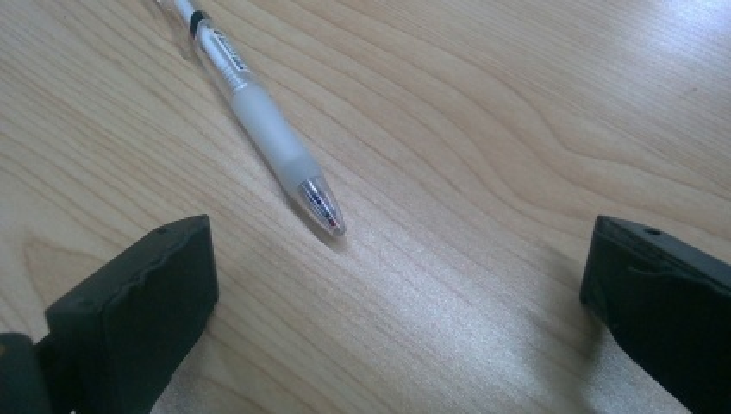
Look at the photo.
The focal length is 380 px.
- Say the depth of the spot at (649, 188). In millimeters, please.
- 110 mm
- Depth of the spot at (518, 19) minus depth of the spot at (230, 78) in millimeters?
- 25 mm
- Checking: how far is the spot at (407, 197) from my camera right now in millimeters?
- 109 mm
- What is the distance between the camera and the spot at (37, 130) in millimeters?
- 120 mm
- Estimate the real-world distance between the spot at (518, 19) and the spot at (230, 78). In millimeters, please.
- 109 mm
